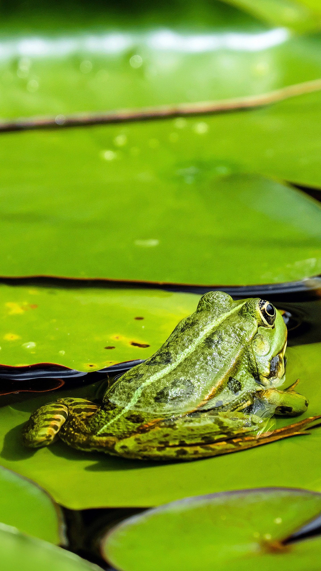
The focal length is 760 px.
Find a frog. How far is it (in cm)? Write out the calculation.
Location: (189, 391)
Edge pixels: (27, 446), (285, 357)
Span in the image = √((285 - 27)² + (446 - 357)²) = 273 px
True span ≈ 8.0 cm
Depth = focal length · true span / span in the image = 760 · 8.0 / 273 = 22.3 cm
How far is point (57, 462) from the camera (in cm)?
20.8
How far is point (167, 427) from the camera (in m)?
0.215
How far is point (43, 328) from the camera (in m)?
0.245
